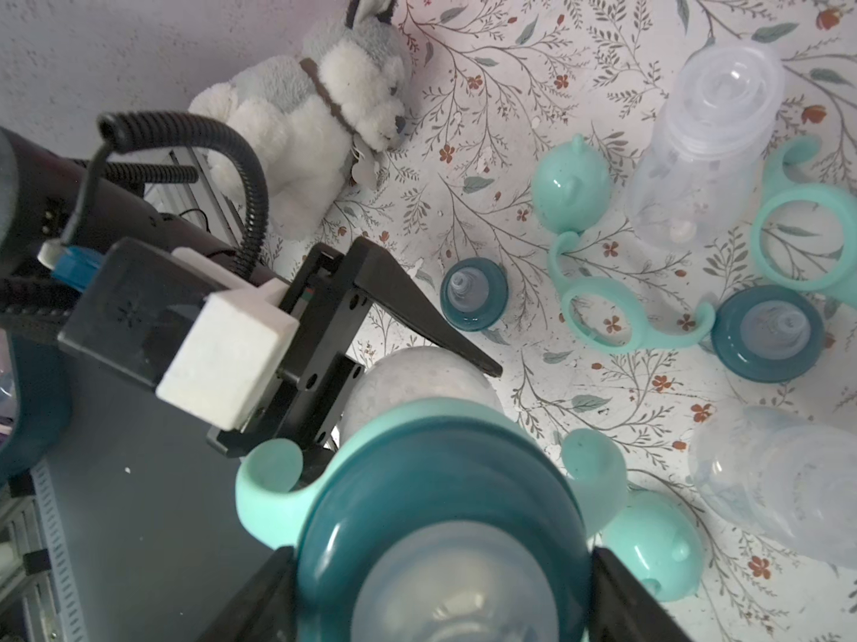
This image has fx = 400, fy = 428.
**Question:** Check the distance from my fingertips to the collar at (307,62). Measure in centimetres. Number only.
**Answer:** 44.5

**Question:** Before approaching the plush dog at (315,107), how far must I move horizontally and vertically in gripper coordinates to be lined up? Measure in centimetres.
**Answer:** 12.6 to the left; 11.0 up

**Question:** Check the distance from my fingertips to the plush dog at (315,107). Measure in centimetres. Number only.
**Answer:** 40.8

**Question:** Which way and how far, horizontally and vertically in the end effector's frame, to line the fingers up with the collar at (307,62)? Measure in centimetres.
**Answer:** 13.6 to the left; 14.7 up

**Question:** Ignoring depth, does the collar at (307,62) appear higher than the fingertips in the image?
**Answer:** yes

